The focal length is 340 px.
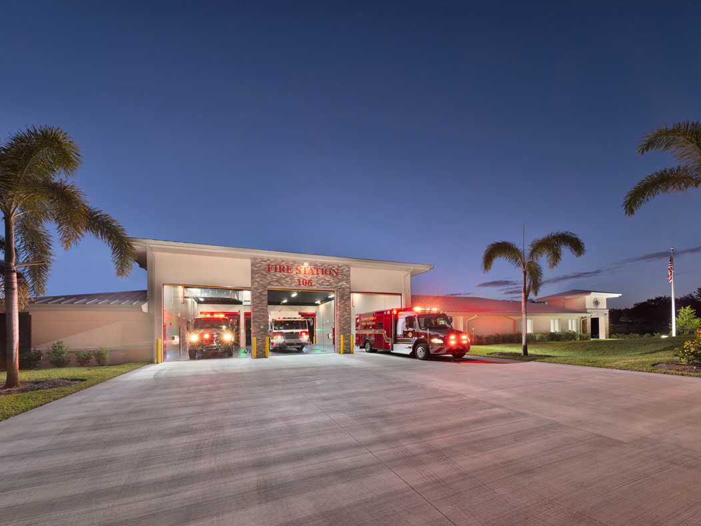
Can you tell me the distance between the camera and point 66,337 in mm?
14732

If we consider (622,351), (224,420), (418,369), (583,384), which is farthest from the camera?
(622,351)

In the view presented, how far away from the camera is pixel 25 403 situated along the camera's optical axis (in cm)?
680

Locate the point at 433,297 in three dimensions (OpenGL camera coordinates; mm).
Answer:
(7010, -3001, -29567)

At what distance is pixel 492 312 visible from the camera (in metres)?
27.0

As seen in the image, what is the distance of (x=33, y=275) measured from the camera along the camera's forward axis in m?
11.1

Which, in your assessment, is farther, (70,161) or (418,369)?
(418,369)

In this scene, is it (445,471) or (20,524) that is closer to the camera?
(20,524)

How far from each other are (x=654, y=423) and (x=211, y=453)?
656cm

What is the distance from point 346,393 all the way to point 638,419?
5.26 m

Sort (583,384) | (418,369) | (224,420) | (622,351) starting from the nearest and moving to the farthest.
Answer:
(224,420) < (583,384) < (418,369) < (622,351)

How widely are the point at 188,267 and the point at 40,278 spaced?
5.78 meters

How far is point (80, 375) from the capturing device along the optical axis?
10.9m

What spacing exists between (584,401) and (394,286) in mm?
14600

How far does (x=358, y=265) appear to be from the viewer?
66.6ft

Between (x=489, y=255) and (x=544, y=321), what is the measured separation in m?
16.6

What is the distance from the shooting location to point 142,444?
456cm

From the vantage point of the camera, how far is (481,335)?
89.0 feet

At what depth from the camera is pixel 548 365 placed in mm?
12799

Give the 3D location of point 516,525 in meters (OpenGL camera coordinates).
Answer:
(1.32, -2.11, -2.80)

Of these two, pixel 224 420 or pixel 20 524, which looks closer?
pixel 20 524

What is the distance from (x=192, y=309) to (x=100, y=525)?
88.9 feet

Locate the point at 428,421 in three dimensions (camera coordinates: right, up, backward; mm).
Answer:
(1253, -2591, -5646)
